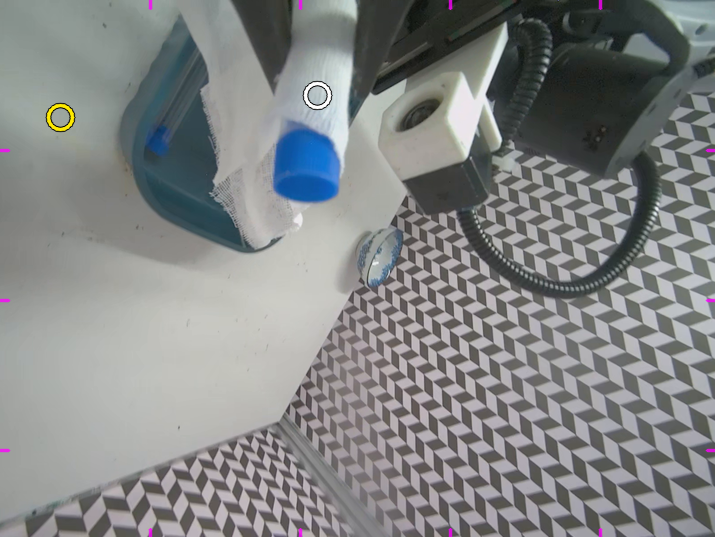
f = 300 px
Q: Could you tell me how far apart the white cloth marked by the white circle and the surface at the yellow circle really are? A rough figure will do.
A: roughly 23 cm
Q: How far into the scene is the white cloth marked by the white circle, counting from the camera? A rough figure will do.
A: roughly 7 cm
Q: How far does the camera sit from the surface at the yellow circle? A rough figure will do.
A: roughly 18 cm
